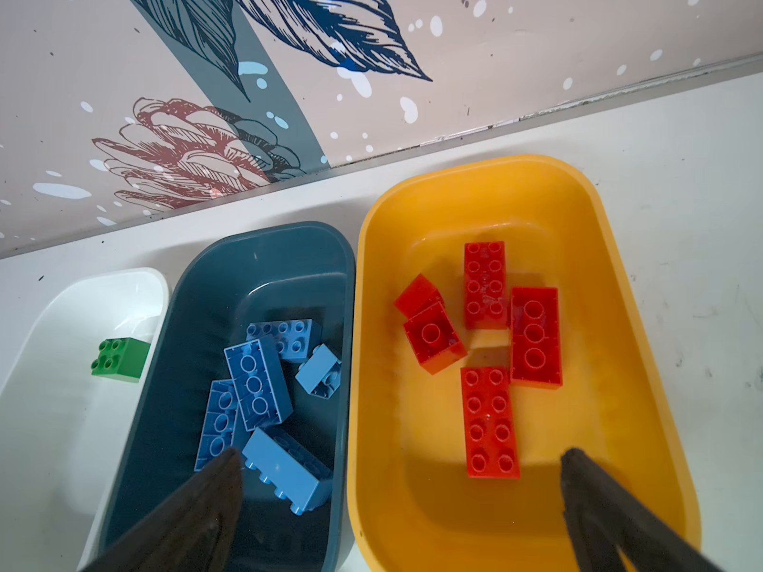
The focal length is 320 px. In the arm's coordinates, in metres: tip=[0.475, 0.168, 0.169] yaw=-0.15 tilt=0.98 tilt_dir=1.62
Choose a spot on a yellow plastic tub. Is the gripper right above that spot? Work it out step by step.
Yellow plastic tub: at (433, 519)
Spot straight below the gripper: (462, 462)
Offset right in the image ≈ -0.022 m
Offset up in the image ≈ -0.031 m
Image right, in the arm's axes = (cos(yaw), sin(yaw)) = (cos(-0.15), sin(-0.15)) = (0.989, -0.149)
Image up, in the arm's axes = (-sin(yaw), cos(yaw)) = (0.149, 0.989)
Move = offset right × image right + offset up × image up = -0.022 × (0.989, -0.149) + (-0.031) × (0.149, 0.989) = (-0.026, -0.027) m
New position = tip + move = (0.475, 0.168) + (-0.026, -0.027) = (0.449, 0.141) m
Length of the move = √((-0.026)² + (-0.027)²) = 0.037 m
Lined up (within 0.02 m)? 0.037 ≥ 0.02, so no
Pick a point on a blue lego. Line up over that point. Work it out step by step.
Blue lego: at (283, 461)
Spot straight below the gripper: (462, 462)
Offset right in the image ≈ -0.119 m
Offset up in the image ≈ 0.001 m
Image right, in the arm's axes = (cos(yaw), sin(yaw)) = (cos(-0.15), sin(-0.15)) = (0.989, -0.149)
Image up, in the arm's axes = (-sin(yaw), cos(yaw)) = (0.149, 0.989)
Move = offset right × image right + offset up × image up = -0.119 × (0.989, -0.149) + 0.001 × (0.149, 0.989) = (-0.118, 0.019) m
New position = tip + move = (0.475, 0.168) + (-0.118, 0.019) = (0.357, 0.187) m
Length of the move = √((-0.118)² + 0.019²) = 0.120 m
Already lined up (within 0.02 m)? 0.120 ≥ 0.02, so no
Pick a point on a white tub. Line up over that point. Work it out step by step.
White tub: at (42, 463)
Spot straight below the gripper: (462, 462)
Offset right in the image ≈ -0.382 m
Offset up in the image ≈ 0.003 m
Image right, in the arm's axes = (cos(yaw), sin(yaw)) = (cos(-0.15), sin(-0.15)) = (0.989, -0.149)
Image up, in the arm's axes = (-sin(yaw), cos(yaw)) = (0.149, 0.989)
Move = offset right × image right + offset up × image up = -0.382 × (0.989, -0.149) + 0.003 × (0.149, 0.989) = (-0.377, 0.060) m
New position = tip + move = (0.475, 0.168) + (-0.377, 0.060) = (0.098, 0.228) m
Length of the move = √((-0.377)² + 0.060²) = 0.382 m
Already lined up (within 0.02 m)? 0.382 ≥ 0.02, so no
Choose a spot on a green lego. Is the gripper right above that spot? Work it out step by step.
Green lego: at (124, 352)
Spot straight below the gripper: (462, 462)
Offset right in the image ≈ -0.292 m
Offset up in the image ≈ 0.086 m
Image right, in the arm's axes = (cos(yaw), sin(yaw)) = (cos(-0.15), sin(-0.15)) = (0.989, -0.149)
Image up, in the arm's axes = (-sin(yaw), cos(yaw)) = (0.149, 0.989)
Move = offset right × image right + offset up × image up = -0.292 × (0.989, -0.149) + 0.086 × (0.149, 0.989) = (-0.276, 0.129) m
New position = tip + move = (0.475, 0.168) + (-0.276, 0.129) = (0.199, 0.297) m
Length of the move = √((-0.276)² + 0.129²) = 0.305 m
Lined up (within 0.02 m)? 0.305 ≥ 0.02, so no
